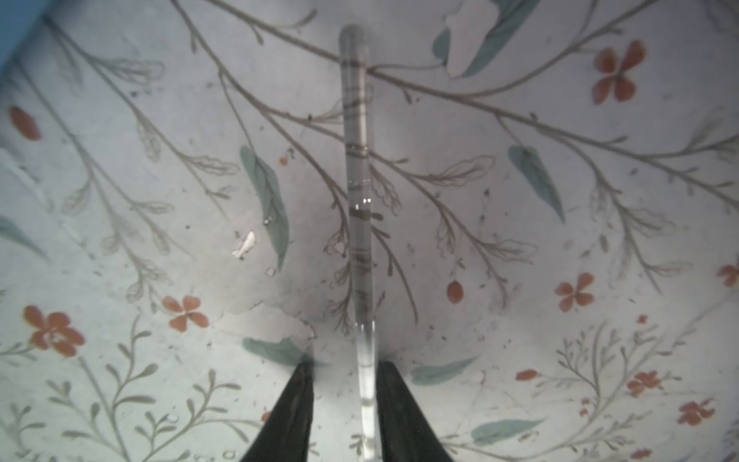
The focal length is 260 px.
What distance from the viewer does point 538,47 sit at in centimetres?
6.4

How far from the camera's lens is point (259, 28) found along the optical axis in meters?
0.06

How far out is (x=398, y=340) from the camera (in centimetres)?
9.3

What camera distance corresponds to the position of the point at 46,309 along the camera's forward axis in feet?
0.28

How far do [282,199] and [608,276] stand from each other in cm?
11.0

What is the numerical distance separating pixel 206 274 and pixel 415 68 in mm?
82

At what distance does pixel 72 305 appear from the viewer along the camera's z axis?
0.09 meters

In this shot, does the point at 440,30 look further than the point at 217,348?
No

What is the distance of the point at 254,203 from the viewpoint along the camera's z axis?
7.5 centimetres

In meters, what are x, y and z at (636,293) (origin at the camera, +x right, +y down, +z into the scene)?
(0.100, 0.021, 0.089)

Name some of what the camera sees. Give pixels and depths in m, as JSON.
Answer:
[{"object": "rod", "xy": [360, 200], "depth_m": 0.075}]

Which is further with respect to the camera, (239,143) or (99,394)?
(99,394)

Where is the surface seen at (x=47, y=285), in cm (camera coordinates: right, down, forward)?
(-9.5, 1.7, 8.2)

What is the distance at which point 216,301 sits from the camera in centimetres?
8.6

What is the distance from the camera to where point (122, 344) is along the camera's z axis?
90mm

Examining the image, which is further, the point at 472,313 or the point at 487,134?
the point at 472,313

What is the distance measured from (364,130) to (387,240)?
31 mm

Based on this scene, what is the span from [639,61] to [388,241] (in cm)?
7.6
